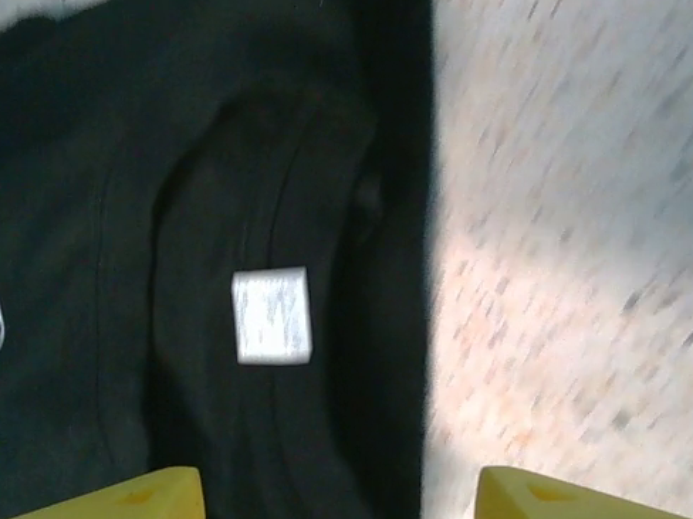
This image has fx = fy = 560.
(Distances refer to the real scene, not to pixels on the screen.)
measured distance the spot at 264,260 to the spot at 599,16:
11.9 cm
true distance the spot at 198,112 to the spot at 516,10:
10.3 cm
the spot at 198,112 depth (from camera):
18.1 cm
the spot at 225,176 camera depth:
18.3 cm
